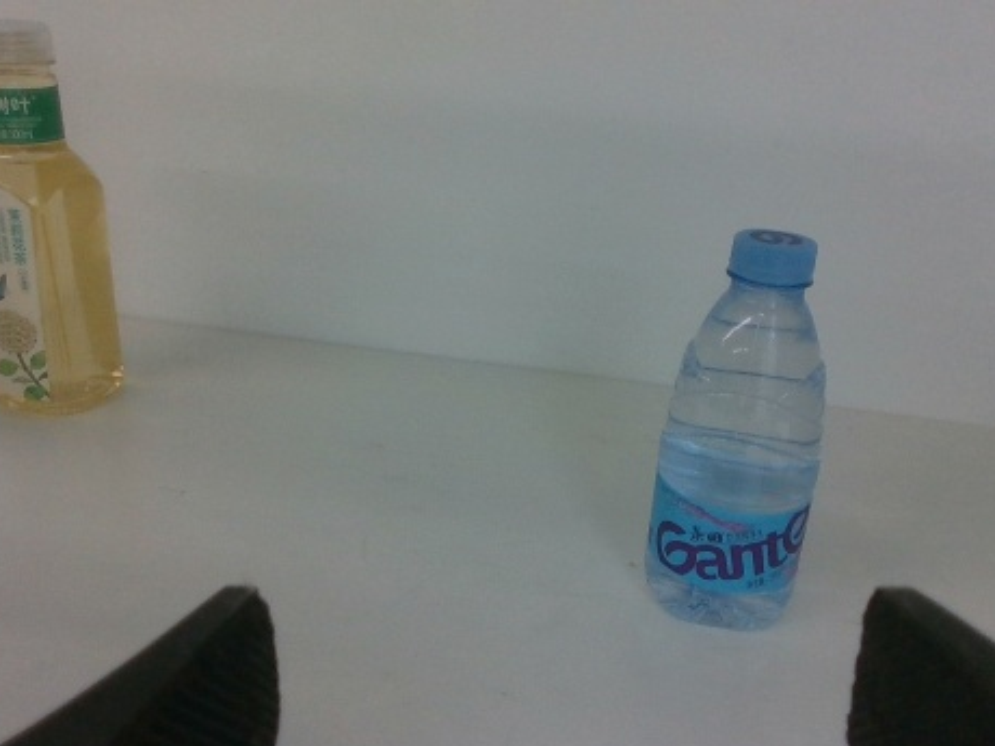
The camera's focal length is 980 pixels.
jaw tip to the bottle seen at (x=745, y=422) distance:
26.9 cm
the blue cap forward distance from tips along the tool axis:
24.6 cm
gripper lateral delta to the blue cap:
right 8.3 cm
